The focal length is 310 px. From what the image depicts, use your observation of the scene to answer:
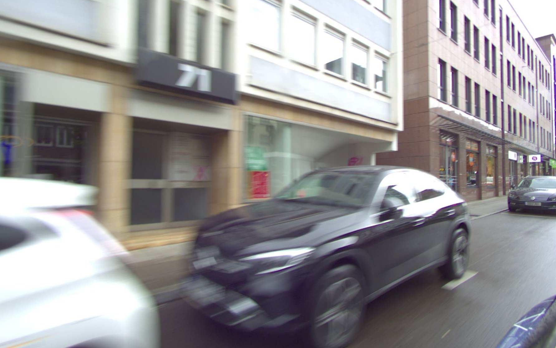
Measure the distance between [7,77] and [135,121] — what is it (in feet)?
6.75

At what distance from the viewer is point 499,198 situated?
60.7ft

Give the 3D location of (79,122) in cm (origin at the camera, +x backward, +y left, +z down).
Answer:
(-585, 378, -94)

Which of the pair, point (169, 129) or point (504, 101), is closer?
point (169, 129)

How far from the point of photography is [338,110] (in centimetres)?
912

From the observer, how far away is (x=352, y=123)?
990cm

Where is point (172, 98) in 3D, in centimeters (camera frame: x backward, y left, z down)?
(-598, 206, -141)

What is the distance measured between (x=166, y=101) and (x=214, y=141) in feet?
6.03

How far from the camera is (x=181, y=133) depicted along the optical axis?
711 cm

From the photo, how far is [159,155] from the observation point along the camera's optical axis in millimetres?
6794

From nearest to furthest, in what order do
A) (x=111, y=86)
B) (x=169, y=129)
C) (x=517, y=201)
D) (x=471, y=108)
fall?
(x=111, y=86) → (x=169, y=129) → (x=517, y=201) → (x=471, y=108)

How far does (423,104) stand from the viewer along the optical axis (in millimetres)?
14146

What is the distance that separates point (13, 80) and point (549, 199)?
16620 mm

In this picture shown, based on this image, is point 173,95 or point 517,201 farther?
point 517,201

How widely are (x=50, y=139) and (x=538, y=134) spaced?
37.3 m

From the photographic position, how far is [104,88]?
5196 millimetres

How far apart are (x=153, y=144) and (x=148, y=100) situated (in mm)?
1291

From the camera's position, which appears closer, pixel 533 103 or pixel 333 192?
pixel 333 192

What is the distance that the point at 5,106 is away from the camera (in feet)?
16.8

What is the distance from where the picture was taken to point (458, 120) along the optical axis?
1400 cm

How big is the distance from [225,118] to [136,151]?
197cm

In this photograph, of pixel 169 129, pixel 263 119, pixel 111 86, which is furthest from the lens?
pixel 263 119

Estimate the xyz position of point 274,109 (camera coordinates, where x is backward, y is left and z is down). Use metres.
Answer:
(-7.72, 0.09, -1.55)
